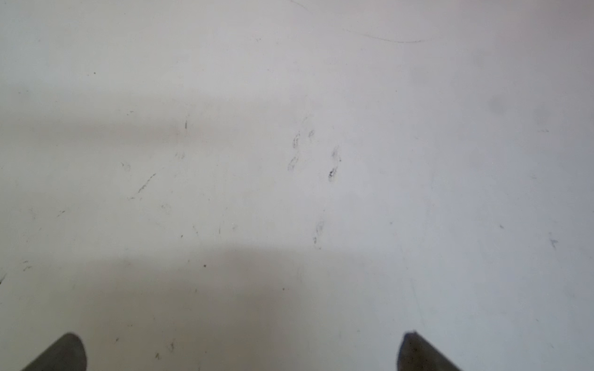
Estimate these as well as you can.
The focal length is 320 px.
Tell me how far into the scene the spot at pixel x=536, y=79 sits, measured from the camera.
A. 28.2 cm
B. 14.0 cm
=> A.
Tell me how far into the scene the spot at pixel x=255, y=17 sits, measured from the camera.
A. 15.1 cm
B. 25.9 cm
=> B.
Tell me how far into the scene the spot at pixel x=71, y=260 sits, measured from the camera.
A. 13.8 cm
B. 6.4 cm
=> A.
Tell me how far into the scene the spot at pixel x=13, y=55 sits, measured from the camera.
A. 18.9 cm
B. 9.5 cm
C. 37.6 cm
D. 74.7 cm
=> A.
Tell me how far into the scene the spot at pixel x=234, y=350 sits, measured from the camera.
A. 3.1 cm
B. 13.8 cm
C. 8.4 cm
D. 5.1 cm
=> B.
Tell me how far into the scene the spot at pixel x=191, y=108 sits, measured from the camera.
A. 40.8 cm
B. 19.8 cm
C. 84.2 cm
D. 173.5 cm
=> B.
